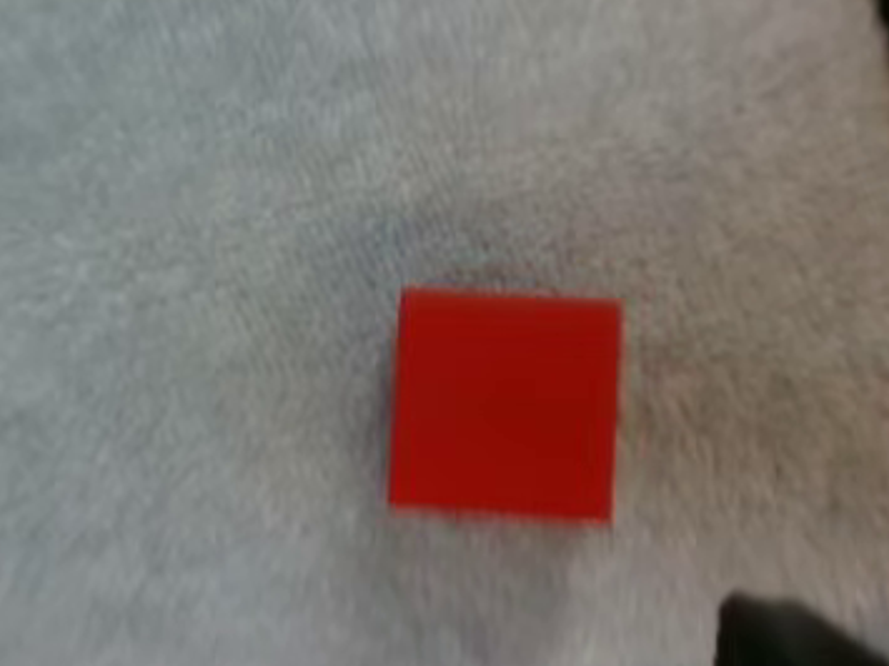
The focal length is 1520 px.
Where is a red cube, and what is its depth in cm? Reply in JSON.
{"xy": [504, 404], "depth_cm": 27.1}
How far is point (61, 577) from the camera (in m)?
0.315
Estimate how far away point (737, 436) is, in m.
0.306
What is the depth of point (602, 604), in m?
0.307
